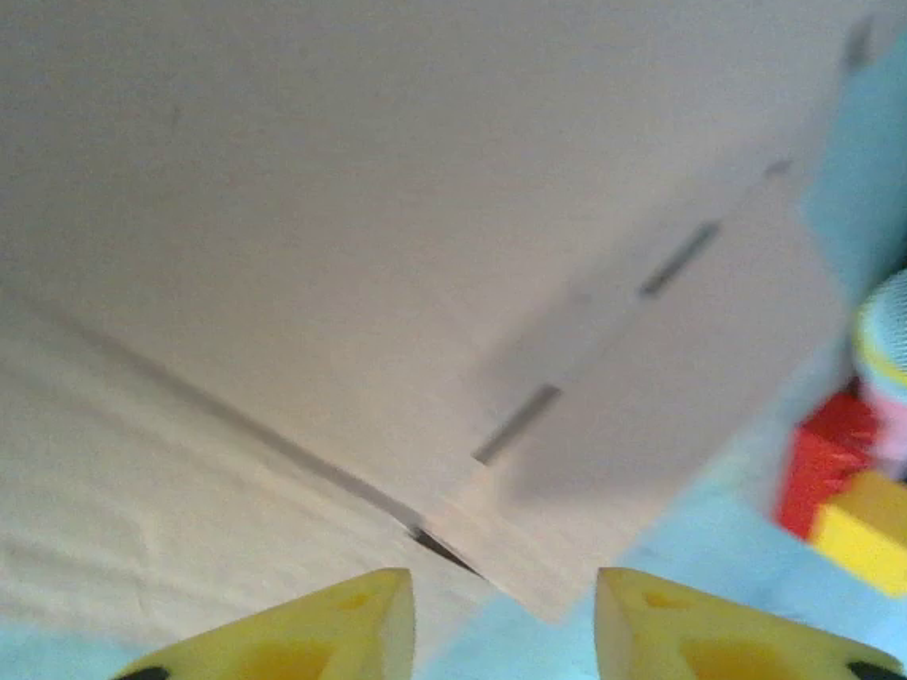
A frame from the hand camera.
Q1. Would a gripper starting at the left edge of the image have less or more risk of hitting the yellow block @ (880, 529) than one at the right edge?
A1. Less.

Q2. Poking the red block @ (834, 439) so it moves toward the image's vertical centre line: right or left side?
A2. Right.

